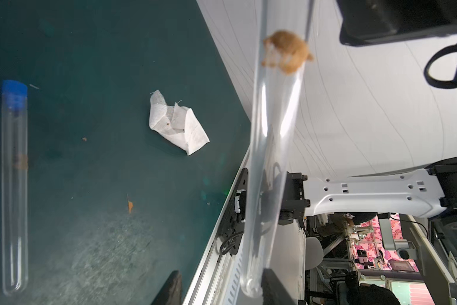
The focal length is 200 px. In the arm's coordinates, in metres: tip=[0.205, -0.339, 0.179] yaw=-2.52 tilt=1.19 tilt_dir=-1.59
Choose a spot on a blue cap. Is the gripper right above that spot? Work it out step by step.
Blue cap: pixel (15, 90)
Going straight down, the gripper lands at: (71, 269)
Gap right in the picture ≈ -0.077 m
Gap up in the picture ≈ 0.130 m
Picture right, in the arm's axes = (cos(yaw), sin(yaw)) = (cos(-2.52), sin(-2.52)) = (-0.813, -0.582)
Picture up, in the arm's axes = (-sin(yaw), cos(yaw)) = (0.582, -0.813)
Move = gap right · picture right + gap up · picture up = -0.077 · (-0.813, -0.582) + 0.130 · (0.582, -0.813) = (0.138, -0.061) m
Goal = tip + move = (0.205, -0.339) + (0.138, -0.061) = (0.343, -0.400) m
Length of the move = √(0.138² + (-0.061)²) = 0.151 m
Lined up (within 0.02 m)? 0.151 ≥ 0.02, so no
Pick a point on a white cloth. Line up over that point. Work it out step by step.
White cloth: pixel (174, 122)
Going straight down, the gripper lands at: (71, 269)
Gap right in the picture ≈ 0.081 m
Gap up in the picture ≈ 0.183 m
Picture right, in the arm's axes = (cos(yaw), sin(yaw)) = (cos(-2.52), sin(-2.52)) = (-0.813, -0.582)
Picture up, in the arm's axes = (-sin(yaw), cos(yaw)) = (0.582, -0.813)
Move = gap right · picture right + gap up · picture up = 0.081 · (-0.813, -0.582) + 0.183 · (0.582, -0.813) = (0.041, -0.196) m
Goal = tip + move = (0.205, -0.339) + (0.041, -0.196) = (0.246, -0.535) m
Length of the move = √(0.041² + (-0.196)²) = 0.200 m
Lined up before the move (within 0.02 m)? 0.200 ≥ 0.02, so no
